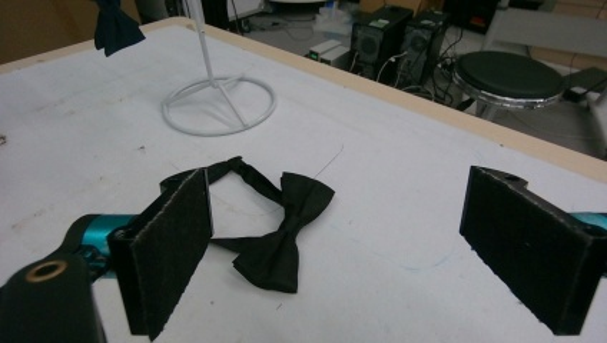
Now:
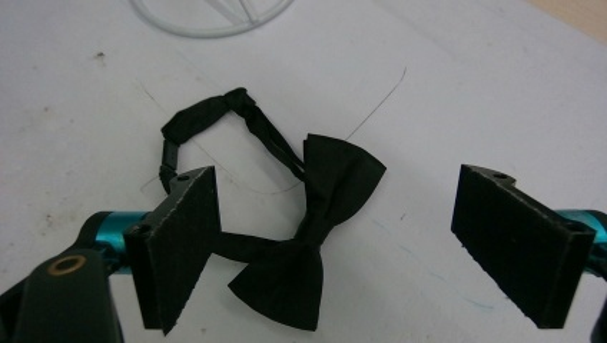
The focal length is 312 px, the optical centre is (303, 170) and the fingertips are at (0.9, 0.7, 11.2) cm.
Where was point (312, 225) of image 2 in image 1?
[289, 220]
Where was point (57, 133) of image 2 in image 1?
[108, 191]
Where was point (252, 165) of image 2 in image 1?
[246, 200]
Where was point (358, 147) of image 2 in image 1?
[316, 180]
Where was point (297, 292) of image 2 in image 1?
[280, 263]
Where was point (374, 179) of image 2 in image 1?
[328, 196]
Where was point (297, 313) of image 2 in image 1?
[281, 278]
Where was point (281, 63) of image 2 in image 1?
[263, 146]
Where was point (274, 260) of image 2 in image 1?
[262, 243]
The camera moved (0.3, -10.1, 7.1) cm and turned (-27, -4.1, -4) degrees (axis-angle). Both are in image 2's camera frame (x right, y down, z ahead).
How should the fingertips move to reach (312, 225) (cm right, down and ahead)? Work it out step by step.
In image 1: (289, 220)
Lens distortion: small
Without the rotation = (289, 220) rotated by (27, 4.1, 4) degrees = (313, 69)
Shift in y = 69 - 225 = -156 px
Pixels from centre = 69 - 170 = -101 px
Depth = (focal length · move down - pixels from centre · move ahead) / shift = (312 · (-10.1) - (-101) · 7.1) / (-156) = (-3151.2 - (-717.1)) / (-156) = -2434.1 / (-156) = 15.6 cm
Right of the camera = (x - centre x) · depth / focal length = (312 - 303) · 15.6 / 312 = 0.5 cm
Down from the camera = (y - centre y) · depth / focal length = (225 - 170) · 15.6 / 312 = 2.8 cm
From the fingertips = (right, down, depth) - fingertips = (0.5, 2.8, 15.6) - (0.9, 0.7, 11.2) = (-0.4, 2.1, 4.4) cm
Between the fingers? no
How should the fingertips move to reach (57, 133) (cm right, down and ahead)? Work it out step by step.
In image 1: (108, 191)
Lens distortion: small
Without the rotation = (108, 191) rotated by (27, 4.1, 4) degrees = (126, 25)
Shift in y = 25 - 133 = -108 px
Pixels from centre = 25 - 170 = -145 px
Depth = (focal length · move down - pixels from centre · move ahead) / shift = (312 · (-10.1) - (-145) · 7.1) / (-108) = (-3151.2 - (-1029.5)) / (-108) = -2121.7 / (-108) = 19.6 cm
Right of the camera ≈ -15.6 cm
Down from the camera ≈ -2.4 cm
From the fingertips = (right, down, depth) - fingertips = (-15.6, -2.4, 19.6) - (0.9, 0.7, 11.2) = (-16.5, -3.1, 8.4) cm
Between the fingers? no
